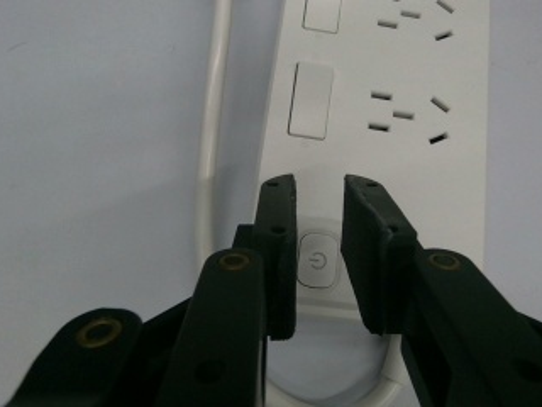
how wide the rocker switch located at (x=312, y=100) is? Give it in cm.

~1.4 cm.

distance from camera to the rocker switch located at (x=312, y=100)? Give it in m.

~0.136 m.

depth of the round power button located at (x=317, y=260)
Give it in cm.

~12.3 cm.

